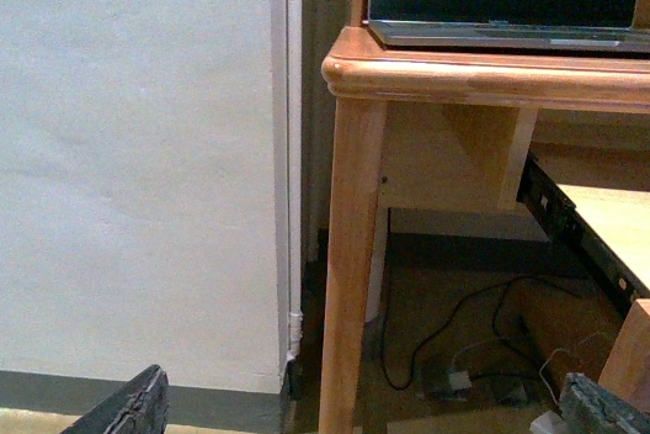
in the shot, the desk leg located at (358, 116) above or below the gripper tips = above
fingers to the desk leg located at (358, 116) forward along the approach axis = 30.2 centimeters
